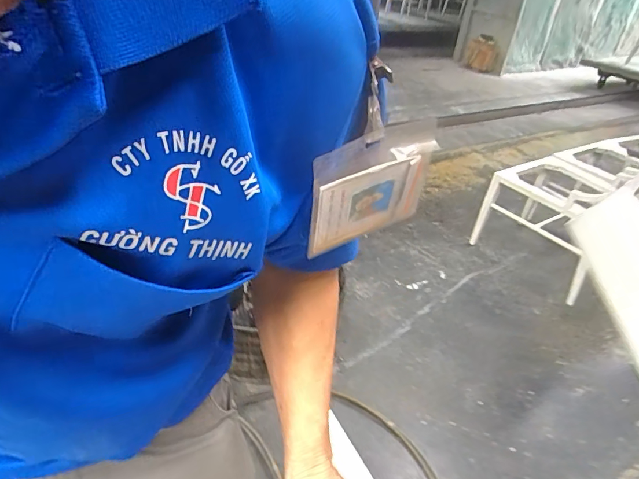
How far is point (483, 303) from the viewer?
1.834m

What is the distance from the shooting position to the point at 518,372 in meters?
1.525

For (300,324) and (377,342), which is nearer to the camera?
(300,324)

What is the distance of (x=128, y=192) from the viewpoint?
177 mm

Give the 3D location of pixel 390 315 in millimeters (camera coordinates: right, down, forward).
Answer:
(291, 312, 1691)

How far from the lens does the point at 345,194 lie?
0.864 ft

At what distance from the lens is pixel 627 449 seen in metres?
1.323

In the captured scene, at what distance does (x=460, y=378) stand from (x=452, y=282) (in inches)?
22.38

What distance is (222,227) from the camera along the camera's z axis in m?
0.209

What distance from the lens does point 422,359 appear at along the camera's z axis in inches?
59.05

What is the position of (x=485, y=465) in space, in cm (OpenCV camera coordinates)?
(49.6, 67.8, 123.5)

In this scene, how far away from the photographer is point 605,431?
1.410 meters

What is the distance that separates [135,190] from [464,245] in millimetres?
2116

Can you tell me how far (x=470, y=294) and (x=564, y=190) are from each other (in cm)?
73.6

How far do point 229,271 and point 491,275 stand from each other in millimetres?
2040

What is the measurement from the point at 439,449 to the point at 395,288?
27.83 inches

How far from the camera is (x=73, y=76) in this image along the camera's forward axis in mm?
139

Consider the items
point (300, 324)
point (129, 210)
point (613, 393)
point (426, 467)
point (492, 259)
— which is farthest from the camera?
point (492, 259)

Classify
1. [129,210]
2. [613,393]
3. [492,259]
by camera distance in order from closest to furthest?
1. [129,210]
2. [613,393]
3. [492,259]

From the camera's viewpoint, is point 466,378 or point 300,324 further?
point 466,378

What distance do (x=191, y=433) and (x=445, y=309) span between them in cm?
149.2

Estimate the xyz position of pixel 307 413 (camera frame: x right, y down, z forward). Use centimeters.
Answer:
(-1.2, 16.5, 39.0)
